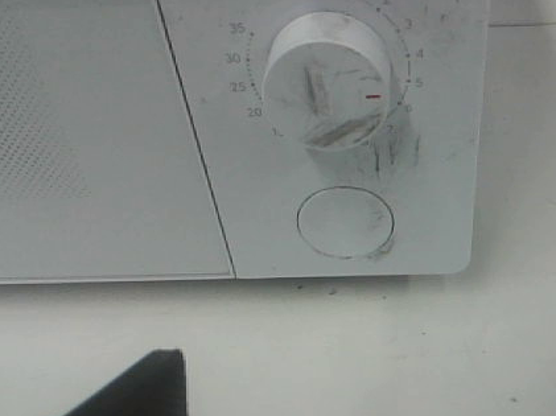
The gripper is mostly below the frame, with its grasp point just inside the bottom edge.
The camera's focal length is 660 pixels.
Find the left/right offset of the numbered dial near 328,75 relative to the tips of the gripper.
Answer: 1.2 centimetres to the left
Relative to the gripper, how far over to the left or right is the round button near 345,223?
Answer: 0.9 centimetres to the left
Is the gripper pointing at the microwave near 186,106 tightly enough, meaning within 3.1 centimetres?
[a] Yes
[b] No
Answer: b
Looking at the wrist feed, should the fingers be moved up or down to point at the numbered dial near 328,75?
[a] up
[b] down
Answer: a
how much further does the gripper need to advance to be level with the microwave near 186,106
[a] 5.3 centimetres
[b] 11.1 centimetres
[c] 23.5 centimetres
Answer: b
Moving forward 20 centimetres along where it's aimed, does the hand stay short of the numbered dial near 328,75?
[a] Yes
[b] No
Answer: b
Along the gripper's forward direction, how far do the fingertips have left to the round button near 345,223?
[a] 18.3 centimetres
[b] 12.5 centimetres
[c] 8.6 centimetres
Answer: b
